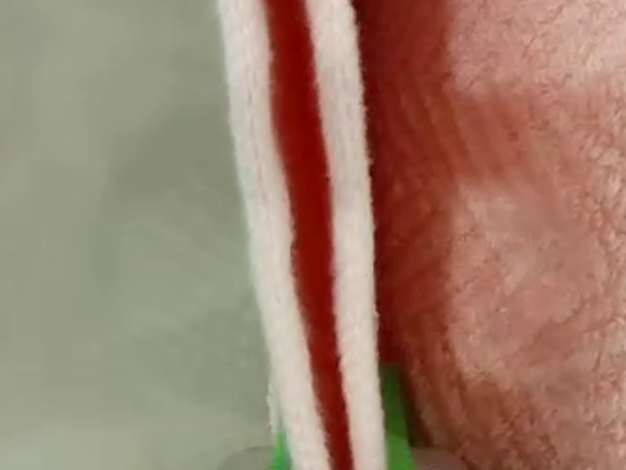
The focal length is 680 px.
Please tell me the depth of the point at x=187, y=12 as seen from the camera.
490 millimeters
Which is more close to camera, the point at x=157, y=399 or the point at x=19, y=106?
the point at x=19, y=106
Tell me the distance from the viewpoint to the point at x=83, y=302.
539 millimeters
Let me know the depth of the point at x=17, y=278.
526 millimeters
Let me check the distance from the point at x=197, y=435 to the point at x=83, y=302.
156 millimeters
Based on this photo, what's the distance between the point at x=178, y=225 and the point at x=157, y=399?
157 millimeters
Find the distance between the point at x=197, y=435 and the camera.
586 millimeters
